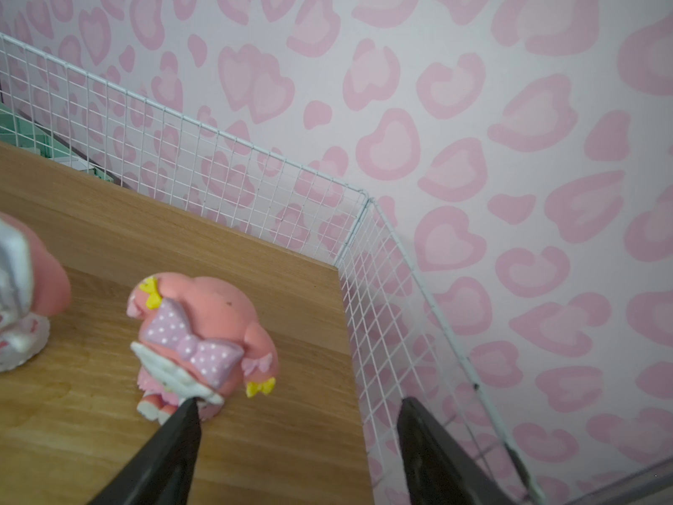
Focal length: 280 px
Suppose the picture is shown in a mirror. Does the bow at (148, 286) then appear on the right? Yes.
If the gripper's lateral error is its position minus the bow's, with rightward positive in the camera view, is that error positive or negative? Positive.
